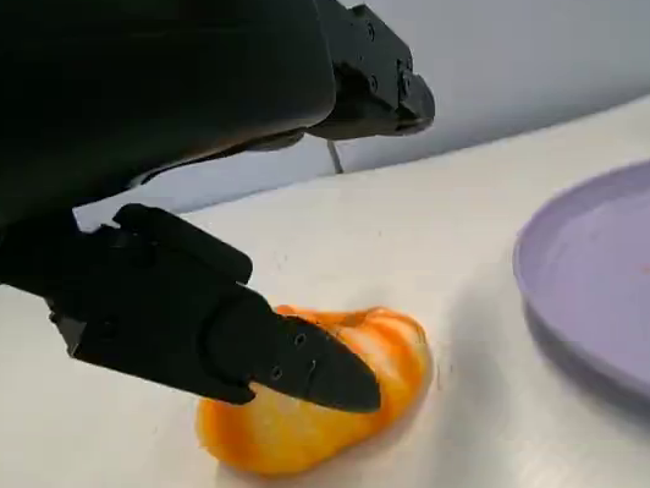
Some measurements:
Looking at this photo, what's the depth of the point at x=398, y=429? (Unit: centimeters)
20 centimeters
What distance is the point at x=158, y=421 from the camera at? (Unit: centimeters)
26 centimeters
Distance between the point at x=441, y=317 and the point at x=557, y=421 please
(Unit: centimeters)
9 centimeters
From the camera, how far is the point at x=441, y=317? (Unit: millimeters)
261 millimeters
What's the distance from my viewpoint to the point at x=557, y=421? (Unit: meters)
0.18 meters
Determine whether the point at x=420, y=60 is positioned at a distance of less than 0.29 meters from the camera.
Nope
